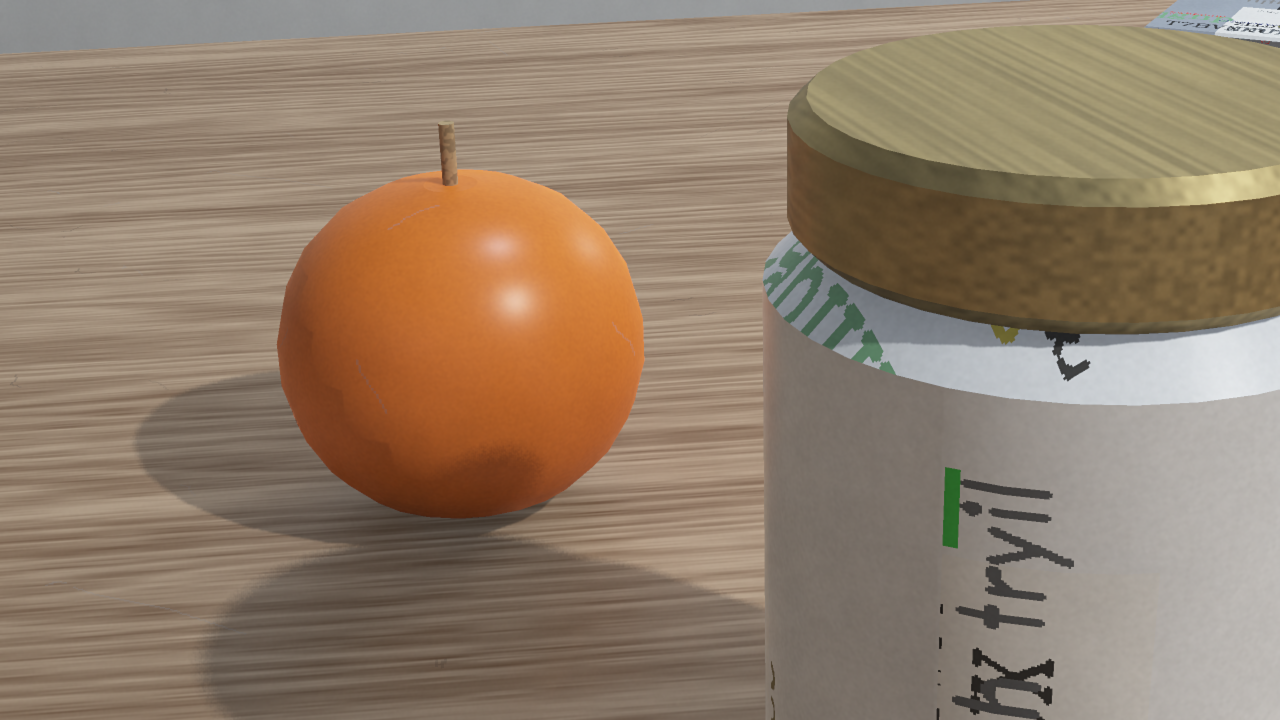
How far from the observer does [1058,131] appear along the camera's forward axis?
18.5cm

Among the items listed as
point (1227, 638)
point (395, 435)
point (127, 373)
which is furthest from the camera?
point (127, 373)

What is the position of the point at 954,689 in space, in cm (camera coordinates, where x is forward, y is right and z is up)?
(19.2, 3.1, -3.3)

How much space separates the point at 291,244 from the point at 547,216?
0.160 meters

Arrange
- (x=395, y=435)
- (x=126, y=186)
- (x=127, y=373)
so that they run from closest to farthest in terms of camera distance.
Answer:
(x=395, y=435) → (x=127, y=373) → (x=126, y=186)

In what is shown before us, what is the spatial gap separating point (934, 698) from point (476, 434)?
11.8cm

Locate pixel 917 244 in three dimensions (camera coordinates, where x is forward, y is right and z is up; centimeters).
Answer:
(17.9, 2.6, 1.1)

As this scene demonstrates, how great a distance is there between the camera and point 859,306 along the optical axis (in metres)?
0.189

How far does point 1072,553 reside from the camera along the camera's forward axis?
7.15 inches

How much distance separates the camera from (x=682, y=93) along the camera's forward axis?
0.561 meters

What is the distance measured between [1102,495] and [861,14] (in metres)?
0.482

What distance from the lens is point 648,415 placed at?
14.16 inches

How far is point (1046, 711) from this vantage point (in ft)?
0.620

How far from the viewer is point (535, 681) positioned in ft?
0.912

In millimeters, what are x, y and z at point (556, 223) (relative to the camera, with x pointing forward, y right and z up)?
(306, -13, 22)

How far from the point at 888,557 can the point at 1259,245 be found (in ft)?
0.152

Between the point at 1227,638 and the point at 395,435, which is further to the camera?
the point at 395,435

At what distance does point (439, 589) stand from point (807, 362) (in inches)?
4.93

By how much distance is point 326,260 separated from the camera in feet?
0.997

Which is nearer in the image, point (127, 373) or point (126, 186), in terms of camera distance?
point (127, 373)

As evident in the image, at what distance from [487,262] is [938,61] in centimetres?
10.4

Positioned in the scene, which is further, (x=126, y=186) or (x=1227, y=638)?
(x=126, y=186)

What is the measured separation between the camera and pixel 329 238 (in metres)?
0.307
